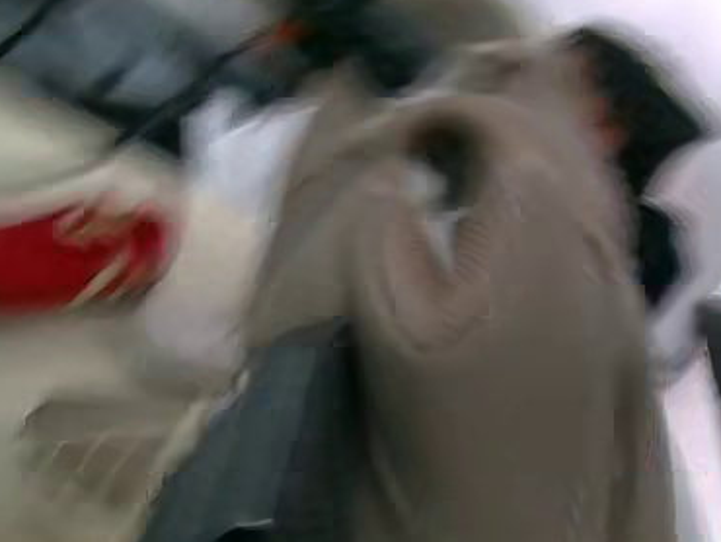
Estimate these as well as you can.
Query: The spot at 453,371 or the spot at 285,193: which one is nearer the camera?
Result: The spot at 453,371
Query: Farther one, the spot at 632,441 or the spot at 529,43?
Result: The spot at 529,43
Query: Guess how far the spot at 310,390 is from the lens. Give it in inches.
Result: 3.1 inches
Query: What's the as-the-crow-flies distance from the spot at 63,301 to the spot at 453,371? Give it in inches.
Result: 18.9 inches
